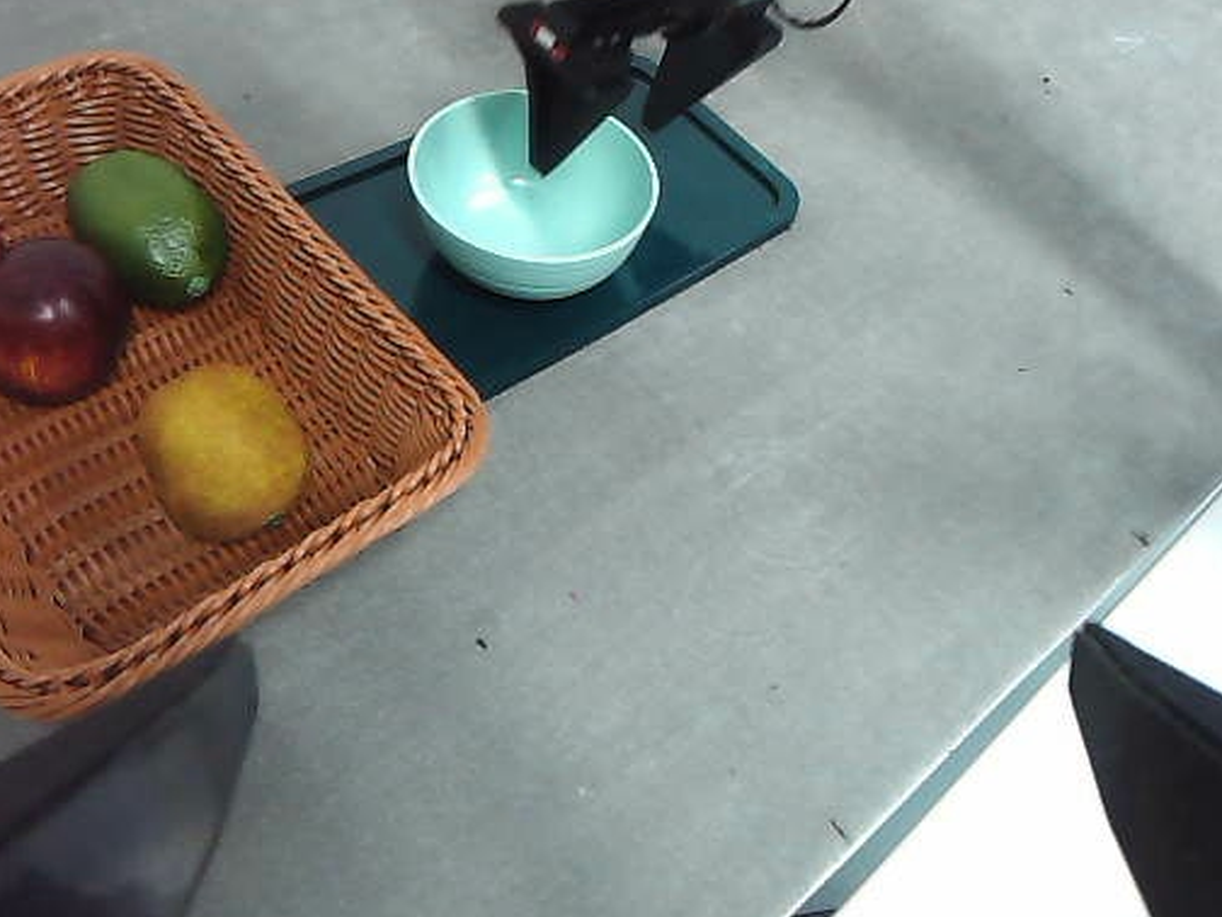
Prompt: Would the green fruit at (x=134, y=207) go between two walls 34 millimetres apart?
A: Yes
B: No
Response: B: No

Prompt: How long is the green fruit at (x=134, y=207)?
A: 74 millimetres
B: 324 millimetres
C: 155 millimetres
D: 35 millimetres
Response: A: 74 millimetres

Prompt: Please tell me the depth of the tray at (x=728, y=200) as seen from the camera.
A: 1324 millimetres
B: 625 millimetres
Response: B: 625 millimetres

